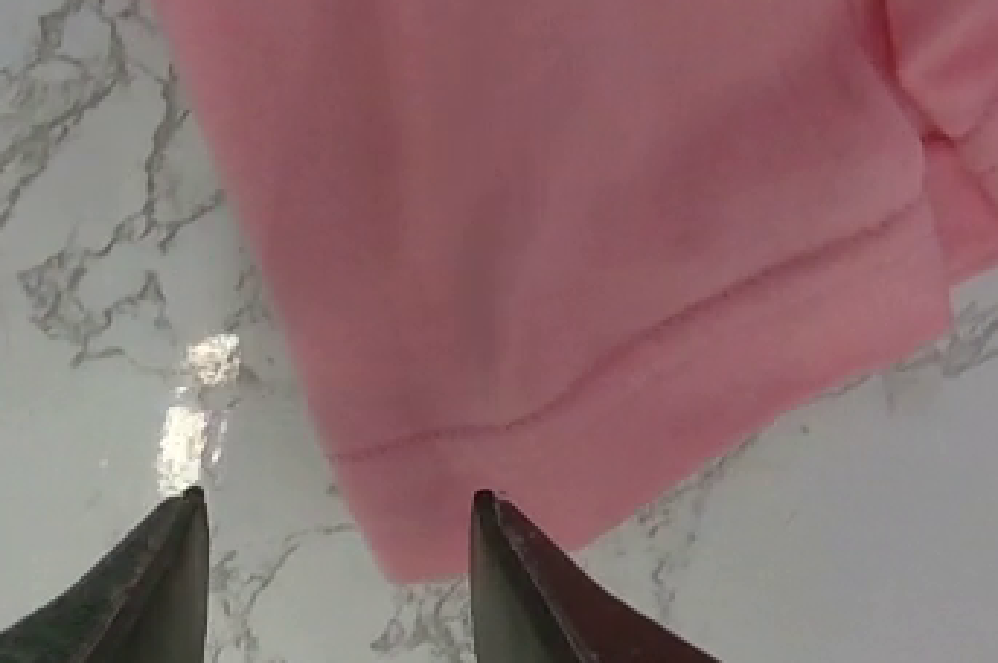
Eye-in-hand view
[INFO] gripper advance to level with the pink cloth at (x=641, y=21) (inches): 2.4
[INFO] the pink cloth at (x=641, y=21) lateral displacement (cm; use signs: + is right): 4.4
